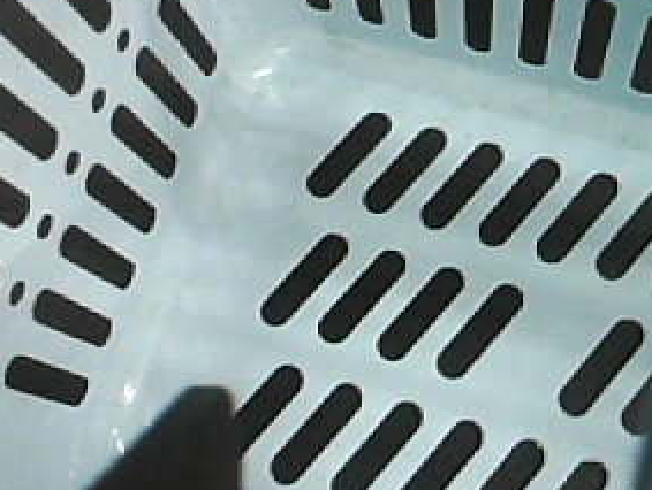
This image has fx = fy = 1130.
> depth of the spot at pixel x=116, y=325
The camera is 34.6cm from the spot at pixel x=116, y=325.
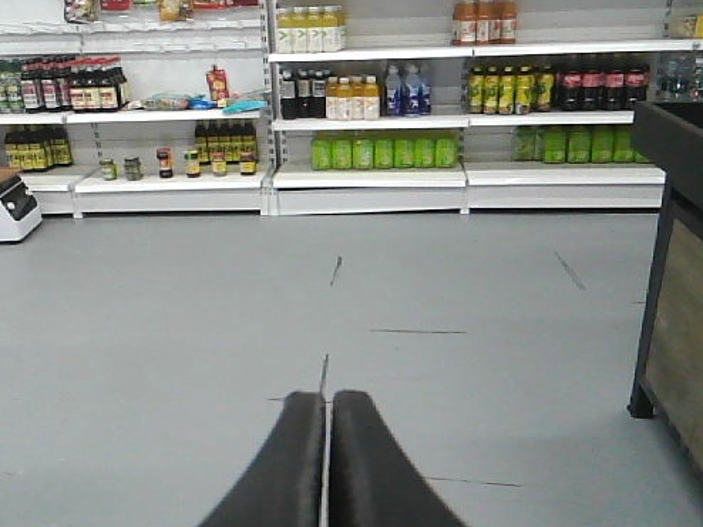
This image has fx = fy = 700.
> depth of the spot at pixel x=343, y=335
The camera is 219.4cm from the spot at pixel x=343, y=335.
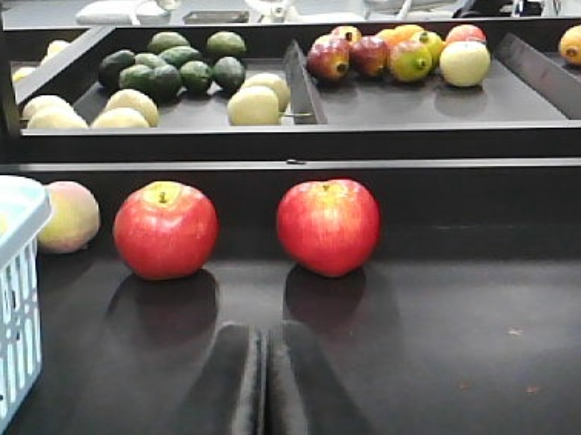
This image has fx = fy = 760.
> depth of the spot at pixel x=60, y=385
The camera is 58.6cm from the spot at pixel x=60, y=385.
